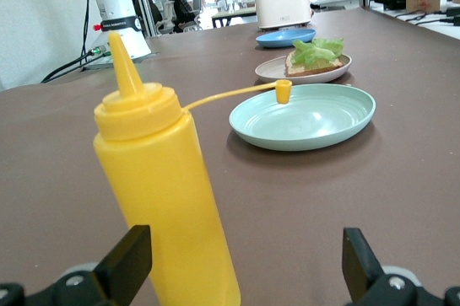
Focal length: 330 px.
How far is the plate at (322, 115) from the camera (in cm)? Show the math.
True size ≈ 18.7 cm
Edges: (230, 123), (373, 112)
Size in pixels = √((373 - 230)² + (123 - 112)²) = 143 px
Distance = focal length × true size / size in pixels = 330 × 18.7 / 143 = 43.2 cm
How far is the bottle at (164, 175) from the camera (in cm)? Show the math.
True size ≈ 4.4 cm
Edges: (113, 190), (204, 165)
Size in pixels = √((204 - 113)² + (190 - 165)²) = 94 px
Distance = focal length × true size / size in pixels = 330 × 4.4 / 94 = 15.4 cm
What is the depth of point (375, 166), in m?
0.339
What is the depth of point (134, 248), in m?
0.132
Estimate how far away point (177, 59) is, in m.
1.054
